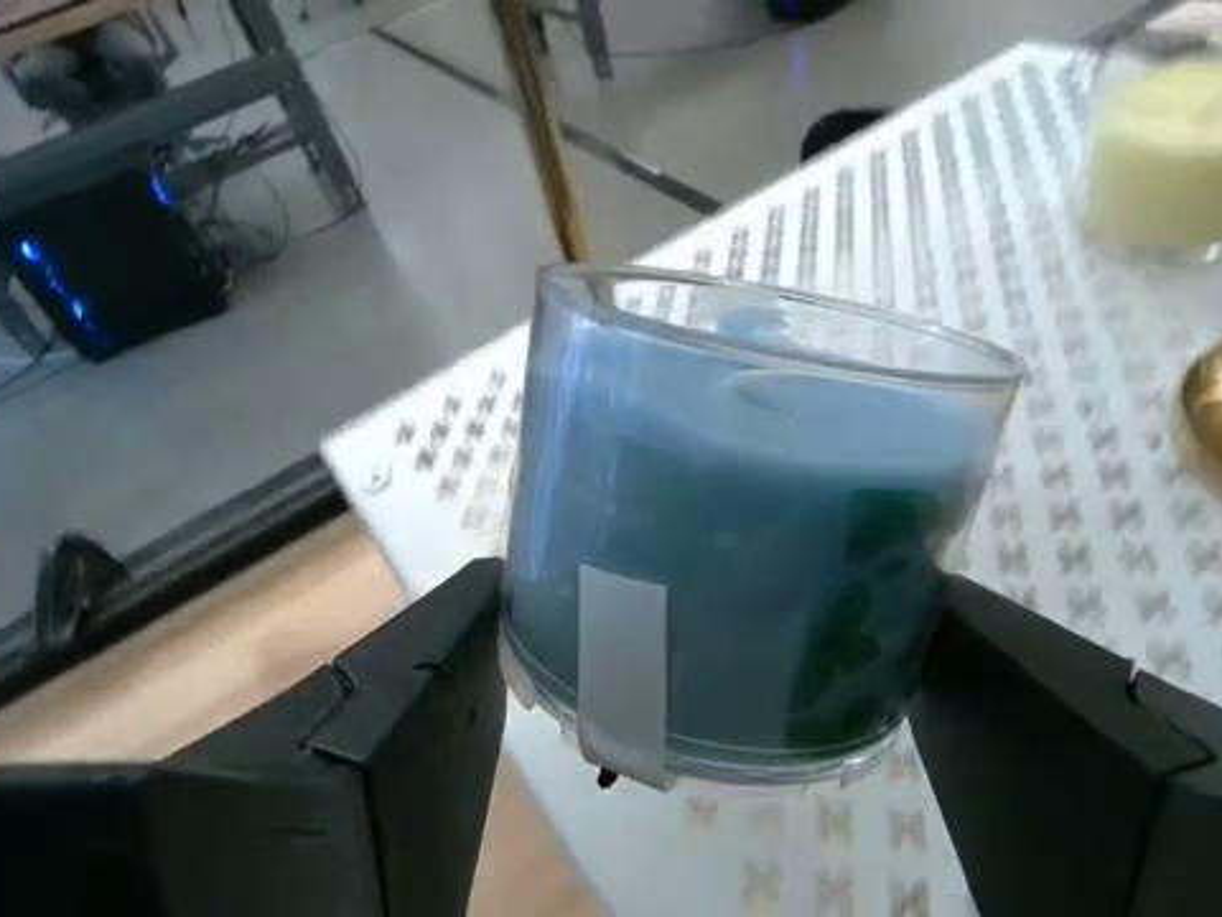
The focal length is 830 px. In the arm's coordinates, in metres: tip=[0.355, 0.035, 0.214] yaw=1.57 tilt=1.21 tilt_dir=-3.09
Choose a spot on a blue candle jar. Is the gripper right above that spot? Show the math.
Blue candle jar: pixel (759, 434)
Spot straight below the gripper: (724, 802)
Offset right in the picture: about 0.007 m
Offset up in the picture: about -0.019 m (measured parallel to the ground, though from here the point appears above the landing spot)
Picture right, in the arm's axes = (cos(yaw), sin(yaw)) = (cos(1.57), sin(1.57)) = (0.001, 1.000)
Picture up, in the arm's axes = (-sin(yaw), cos(yaw)) = (-1.000, 0.001)
Move = offset right * picture right + offset up * picture up = 0.007 * (0.001, 1.000) + (-0.019) * (-1.000, 0.001) = (0.019, 0.007) m
Goal = tip + move = (0.355, 0.035) + (0.019, 0.007) = (0.374, 0.042) m
Distance to move = sqrt(0.019^2 + 0.007^2) = 0.02025 m
Lined up (within 0.02 m)? 0.02025 >= 0.02, so no
